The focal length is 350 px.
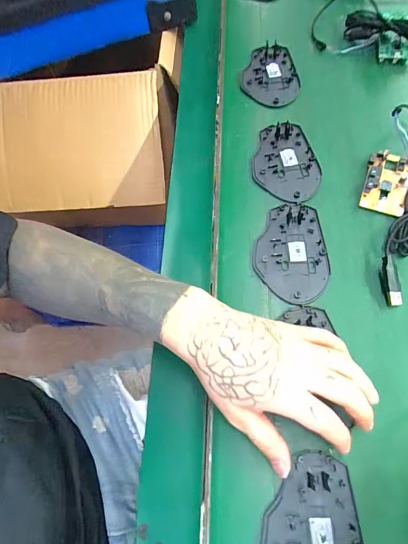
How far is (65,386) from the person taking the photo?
0.440 meters

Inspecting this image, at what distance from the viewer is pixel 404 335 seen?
0.323m

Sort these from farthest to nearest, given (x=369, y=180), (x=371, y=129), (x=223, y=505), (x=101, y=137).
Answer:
(x=101, y=137) > (x=371, y=129) > (x=369, y=180) > (x=223, y=505)

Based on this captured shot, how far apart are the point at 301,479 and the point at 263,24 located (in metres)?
0.598

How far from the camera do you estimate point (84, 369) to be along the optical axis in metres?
0.475

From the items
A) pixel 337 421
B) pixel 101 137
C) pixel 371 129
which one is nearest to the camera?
pixel 337 421

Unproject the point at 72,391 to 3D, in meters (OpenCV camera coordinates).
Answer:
(-0.164, 0.149, 0.434)

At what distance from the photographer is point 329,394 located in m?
0.252

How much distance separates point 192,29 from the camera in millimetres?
529

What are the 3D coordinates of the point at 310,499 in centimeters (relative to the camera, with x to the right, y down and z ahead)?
(8.3, 17.8, 27.1)

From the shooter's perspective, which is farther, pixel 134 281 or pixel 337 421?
pixel 134 281

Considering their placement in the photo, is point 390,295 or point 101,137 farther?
point 101,137

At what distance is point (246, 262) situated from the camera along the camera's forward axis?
0.355 m

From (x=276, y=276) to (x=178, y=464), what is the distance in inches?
7.58

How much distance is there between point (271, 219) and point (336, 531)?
278 mm

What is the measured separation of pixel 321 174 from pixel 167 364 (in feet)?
0.888

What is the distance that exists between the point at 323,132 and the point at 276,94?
0.275 feet

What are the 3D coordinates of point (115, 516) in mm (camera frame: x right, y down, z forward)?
(-90, 249, 354)

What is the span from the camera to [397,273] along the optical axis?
0.336 meters

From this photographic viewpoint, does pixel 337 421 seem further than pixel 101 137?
No

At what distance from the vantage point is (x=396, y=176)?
1.276 feet

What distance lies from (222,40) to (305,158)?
0.773ft

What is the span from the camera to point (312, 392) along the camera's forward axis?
24.9cm
